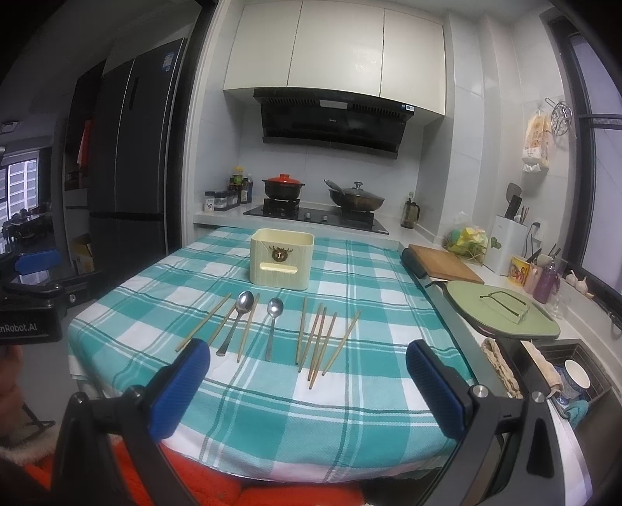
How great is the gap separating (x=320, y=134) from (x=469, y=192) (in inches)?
36.49

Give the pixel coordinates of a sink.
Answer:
(567,373)

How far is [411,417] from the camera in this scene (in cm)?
27.6

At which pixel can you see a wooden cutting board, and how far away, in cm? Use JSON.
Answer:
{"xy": [443, 265], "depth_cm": 72.0}

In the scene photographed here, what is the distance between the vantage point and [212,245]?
86.9cm

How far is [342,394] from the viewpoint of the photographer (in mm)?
323

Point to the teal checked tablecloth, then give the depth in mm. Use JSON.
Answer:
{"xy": [271, 420], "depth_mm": 268}

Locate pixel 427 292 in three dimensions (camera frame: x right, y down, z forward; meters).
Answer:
(0.359, 0.069, 0.643)

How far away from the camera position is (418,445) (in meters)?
0.233

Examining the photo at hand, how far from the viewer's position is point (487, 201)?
874 millimetres

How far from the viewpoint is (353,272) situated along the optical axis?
0.776 metres

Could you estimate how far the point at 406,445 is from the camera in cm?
23.5

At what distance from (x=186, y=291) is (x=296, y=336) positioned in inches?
11.84

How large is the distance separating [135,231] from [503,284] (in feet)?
6.041

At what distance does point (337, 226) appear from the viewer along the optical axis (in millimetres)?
1137

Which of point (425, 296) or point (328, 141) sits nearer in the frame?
point (425, 296)

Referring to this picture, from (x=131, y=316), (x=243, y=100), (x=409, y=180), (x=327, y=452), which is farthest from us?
(x=409, y=180)

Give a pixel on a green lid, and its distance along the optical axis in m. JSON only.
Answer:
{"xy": [501, 311], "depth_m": 0.447}

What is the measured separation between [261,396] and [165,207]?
1.102 metres

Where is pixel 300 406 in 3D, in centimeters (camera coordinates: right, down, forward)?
(-0.8, 19.1, 29.4)

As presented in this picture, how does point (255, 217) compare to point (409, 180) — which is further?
point (409, 180)

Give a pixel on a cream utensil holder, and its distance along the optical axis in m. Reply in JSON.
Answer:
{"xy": [281, 258], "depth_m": 0.588}
